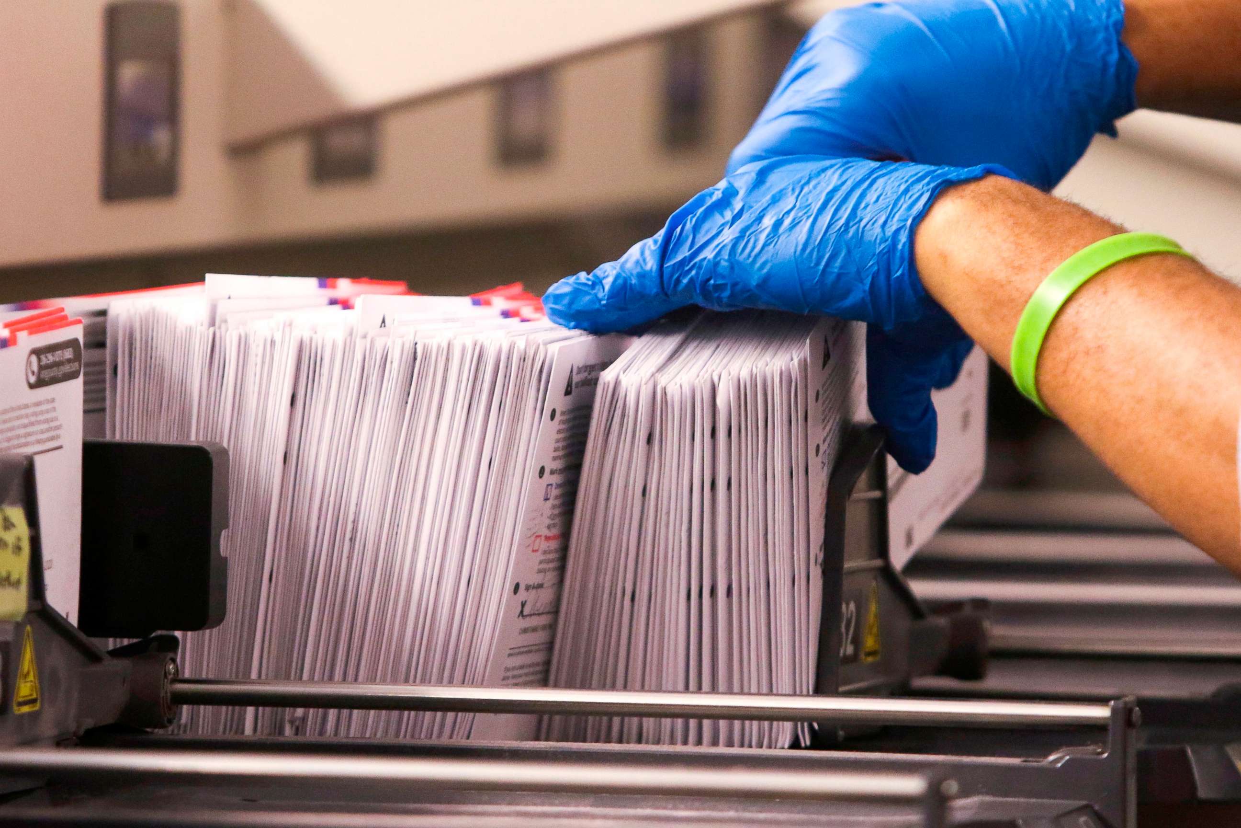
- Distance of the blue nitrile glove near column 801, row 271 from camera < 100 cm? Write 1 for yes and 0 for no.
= 1
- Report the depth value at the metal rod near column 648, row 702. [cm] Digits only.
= 58.3
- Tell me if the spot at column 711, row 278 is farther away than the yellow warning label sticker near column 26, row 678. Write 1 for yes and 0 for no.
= 1
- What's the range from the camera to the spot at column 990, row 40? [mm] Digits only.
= 768
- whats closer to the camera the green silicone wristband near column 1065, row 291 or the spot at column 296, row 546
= green silicone wristband near column 1065, row 291
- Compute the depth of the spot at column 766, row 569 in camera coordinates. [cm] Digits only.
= 65.4
